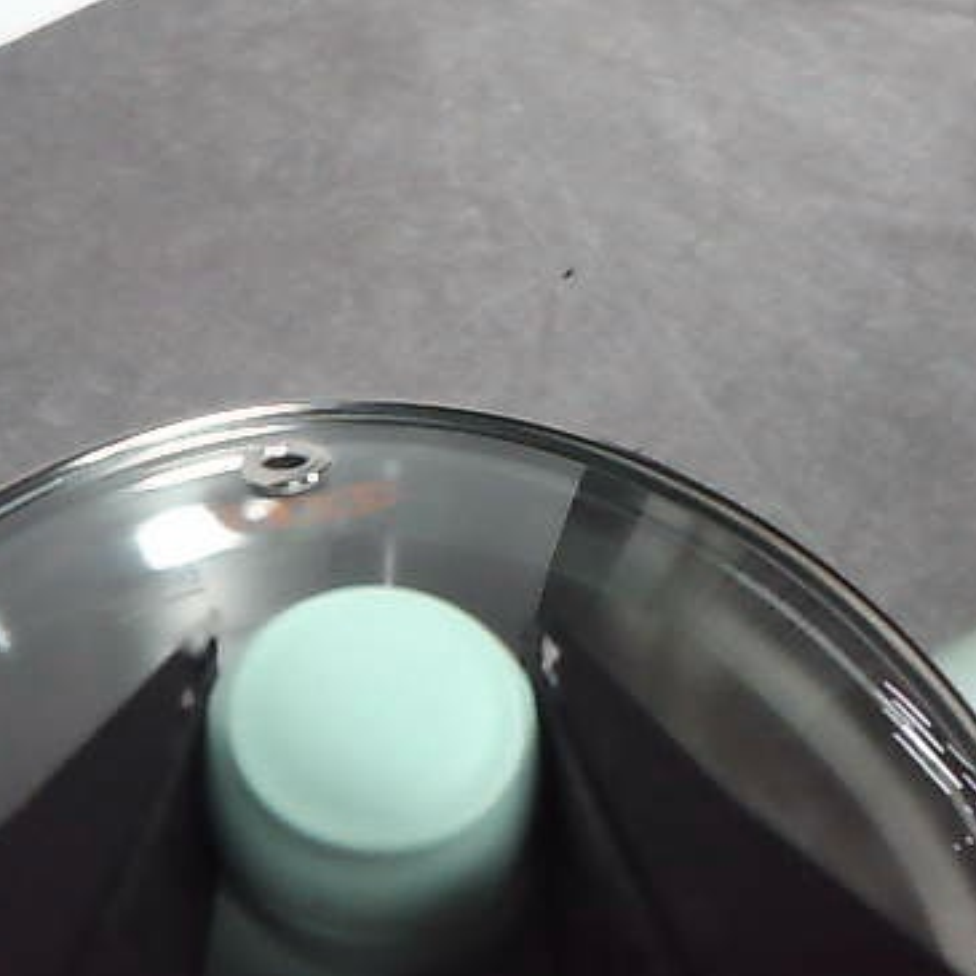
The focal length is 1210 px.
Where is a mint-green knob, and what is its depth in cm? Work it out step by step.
Position in the image: (373, 720)
Edges: (373, 586), (373, 958)
Size in the image = 958 − 586 = 372 px
True size ≈ 3.2 cm
Depth = focal length × true size / size in the image = 1210 × 3.2 / 372 = 10.4 cm
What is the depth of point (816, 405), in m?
0.40
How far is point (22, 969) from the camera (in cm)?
7.0
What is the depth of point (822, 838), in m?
0.16
